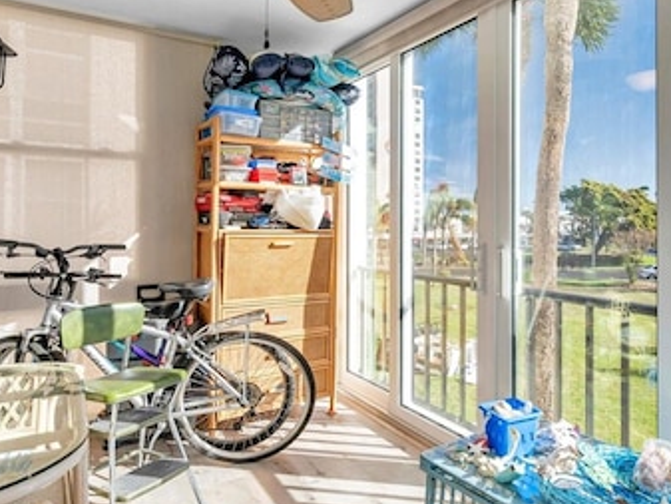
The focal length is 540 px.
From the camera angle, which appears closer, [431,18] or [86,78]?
[431,18]

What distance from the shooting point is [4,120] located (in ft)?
10.9

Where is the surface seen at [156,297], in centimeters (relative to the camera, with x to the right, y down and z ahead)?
(-93, 23, 309)

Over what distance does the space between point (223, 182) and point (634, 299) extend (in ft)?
7.69

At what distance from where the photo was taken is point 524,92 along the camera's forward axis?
238cm

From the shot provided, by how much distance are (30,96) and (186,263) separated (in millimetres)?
1308

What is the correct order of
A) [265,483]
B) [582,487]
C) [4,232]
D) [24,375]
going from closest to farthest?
[582,487] < [24,375] < [265,483] < [4,232]

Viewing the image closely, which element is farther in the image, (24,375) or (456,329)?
(456,329)

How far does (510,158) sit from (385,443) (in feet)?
5.81

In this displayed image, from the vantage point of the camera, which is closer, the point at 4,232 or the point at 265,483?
the point at 265,483

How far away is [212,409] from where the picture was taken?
302 centimetres

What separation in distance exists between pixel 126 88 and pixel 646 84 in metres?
3.02

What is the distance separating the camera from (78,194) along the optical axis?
3.51 metres

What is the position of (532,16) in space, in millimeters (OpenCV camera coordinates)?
(917, -1091, 2333)

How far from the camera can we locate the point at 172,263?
12.3ft

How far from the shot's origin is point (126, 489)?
254 centimetres

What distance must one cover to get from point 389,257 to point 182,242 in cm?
139

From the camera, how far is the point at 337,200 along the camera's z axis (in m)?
3.62

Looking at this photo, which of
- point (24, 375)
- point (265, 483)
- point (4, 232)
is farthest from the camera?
point (4, 232)

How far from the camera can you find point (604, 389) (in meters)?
2.14

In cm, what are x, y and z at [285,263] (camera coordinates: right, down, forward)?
(-28, 6, 347)

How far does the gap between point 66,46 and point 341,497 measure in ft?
9.72

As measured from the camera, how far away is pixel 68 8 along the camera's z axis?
3338 millimetres
